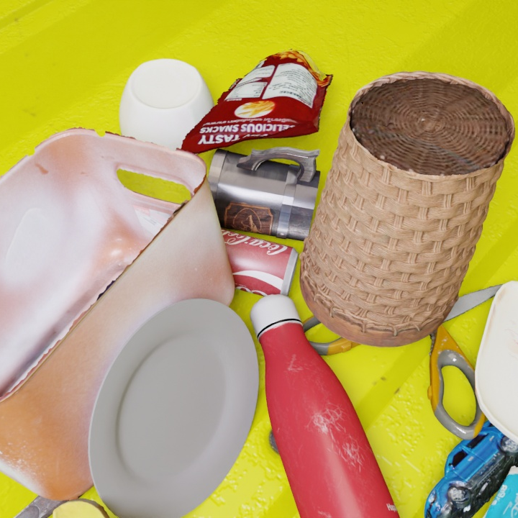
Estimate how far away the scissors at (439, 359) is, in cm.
62.4
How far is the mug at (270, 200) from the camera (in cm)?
66.3
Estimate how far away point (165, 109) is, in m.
0.72
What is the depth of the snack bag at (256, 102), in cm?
70.4
